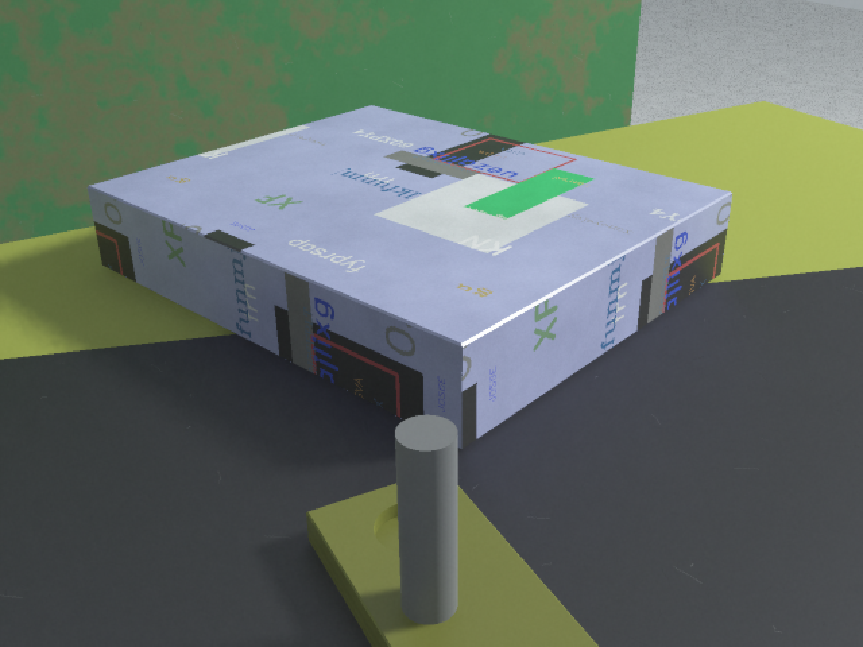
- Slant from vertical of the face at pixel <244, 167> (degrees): 90 deg
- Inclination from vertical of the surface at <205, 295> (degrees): 0 deg
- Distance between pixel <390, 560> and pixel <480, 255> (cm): 14.4 cm
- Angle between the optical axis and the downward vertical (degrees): 62 deg
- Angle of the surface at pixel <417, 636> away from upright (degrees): 90 deg
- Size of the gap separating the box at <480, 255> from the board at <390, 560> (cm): 2.5 cm
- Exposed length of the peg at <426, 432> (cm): 5.4 cm
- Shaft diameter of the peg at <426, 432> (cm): 1.5 cm
